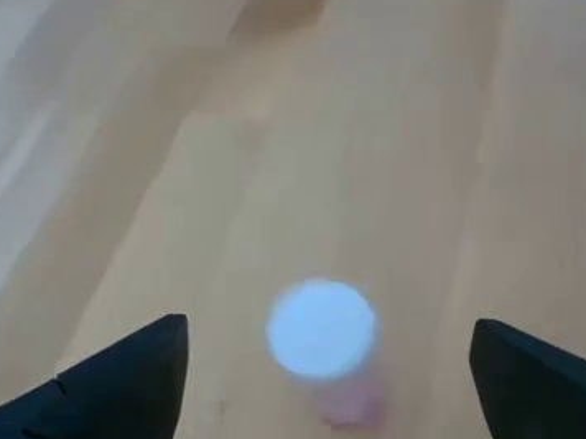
Between the point at (437, 323) and the point at (96, 27), the nearer to the camera turns out to be the point at (437, 323).
Between the point at (585, 175) and the small pink medicine bottle @ (323, 331), the nearer to the camera turns out to be the small pink medicine bottle @ (323, 331).
Between the point at (116, 125) and the point at (101, 359), the nearer to the camera turns out to be the point at (101, 359).
